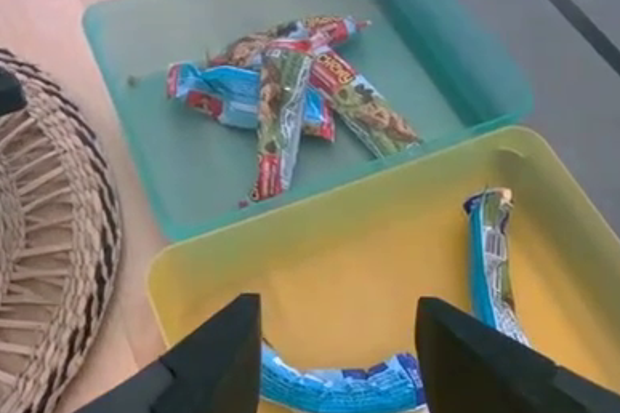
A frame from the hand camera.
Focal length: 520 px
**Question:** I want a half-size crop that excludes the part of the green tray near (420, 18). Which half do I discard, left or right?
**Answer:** right

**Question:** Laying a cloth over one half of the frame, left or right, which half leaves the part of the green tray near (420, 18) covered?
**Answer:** right

